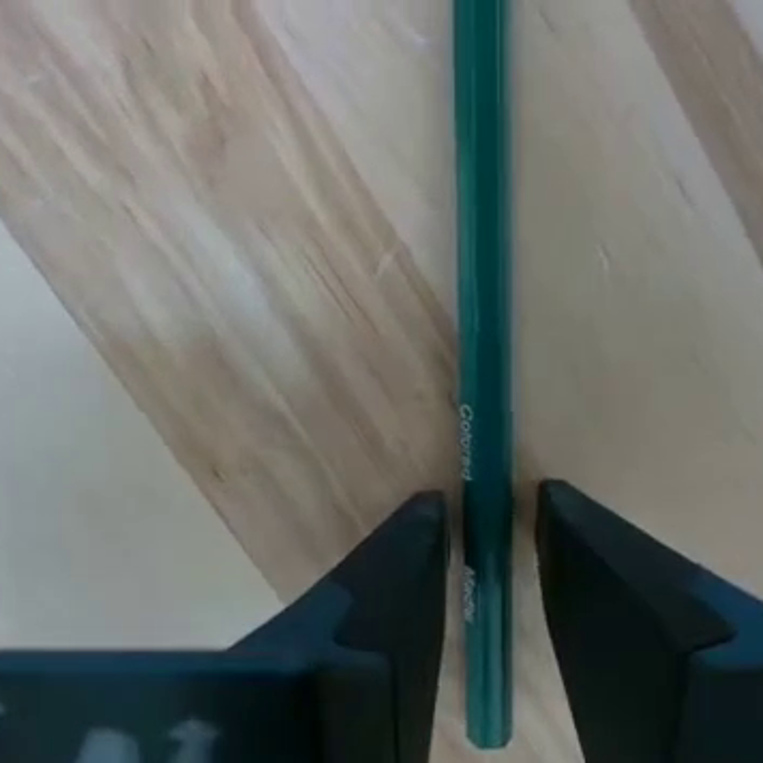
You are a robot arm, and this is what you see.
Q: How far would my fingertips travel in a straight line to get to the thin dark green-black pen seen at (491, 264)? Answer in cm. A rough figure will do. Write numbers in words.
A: Four centimetres
